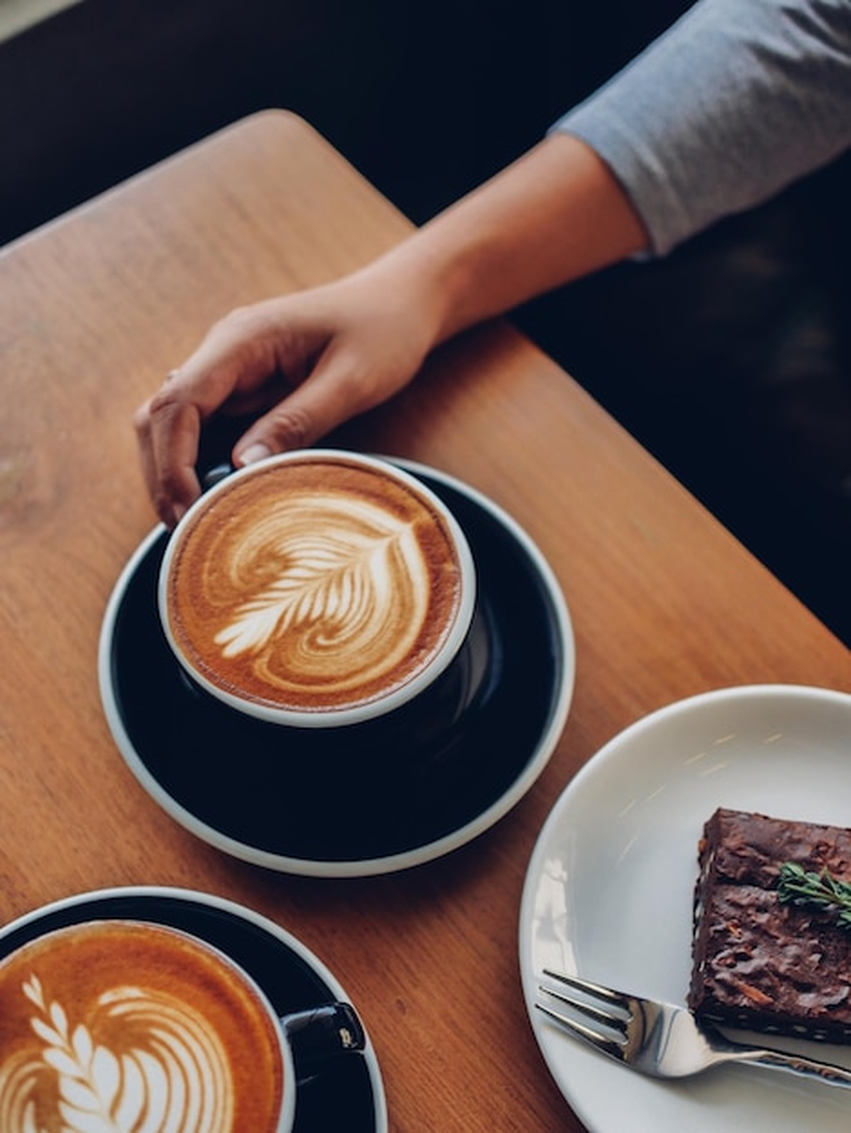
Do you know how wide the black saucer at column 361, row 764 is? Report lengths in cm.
14.8 cm.

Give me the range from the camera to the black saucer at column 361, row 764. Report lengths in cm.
57.3 cm.

